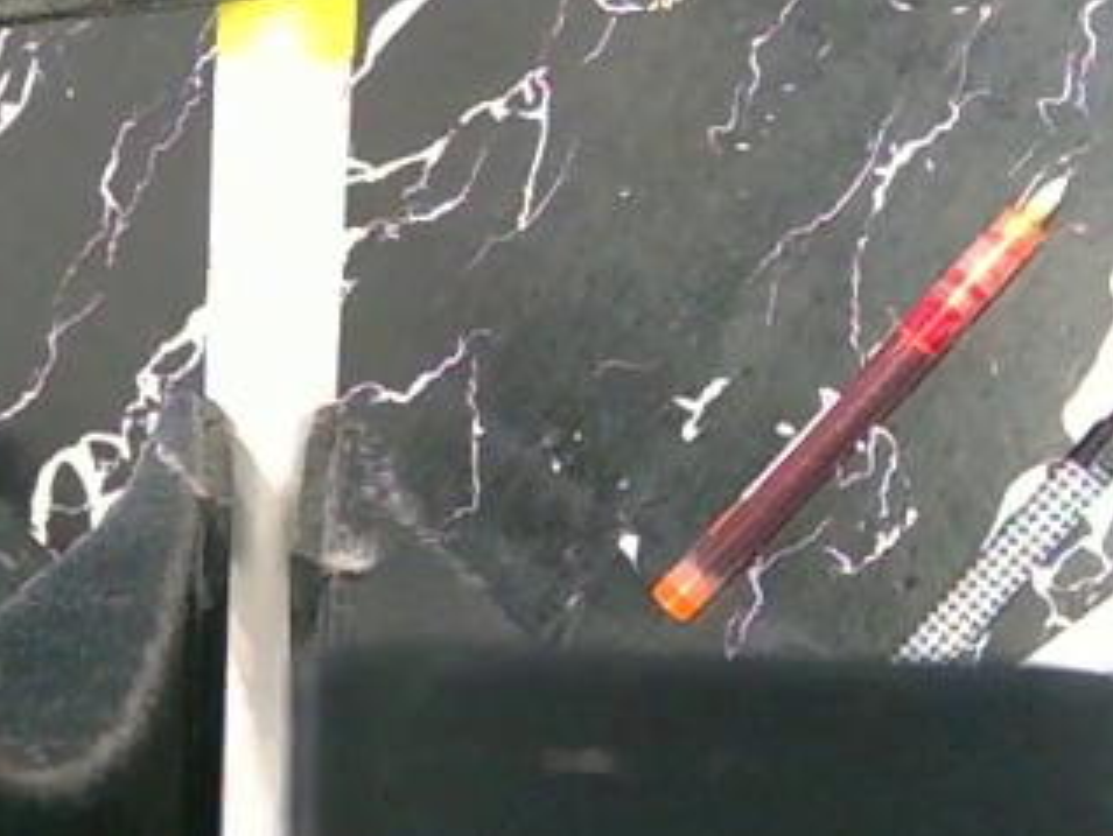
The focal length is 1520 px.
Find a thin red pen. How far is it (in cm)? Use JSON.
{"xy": [859, 400], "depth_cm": 31.4}
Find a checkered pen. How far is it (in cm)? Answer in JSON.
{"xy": [1065, 487], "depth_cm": 29.3}
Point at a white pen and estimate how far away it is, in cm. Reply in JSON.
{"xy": [278, 274], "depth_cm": 13.5}
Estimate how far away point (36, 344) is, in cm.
43.1
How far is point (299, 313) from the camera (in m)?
0.137
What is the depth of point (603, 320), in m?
0.354
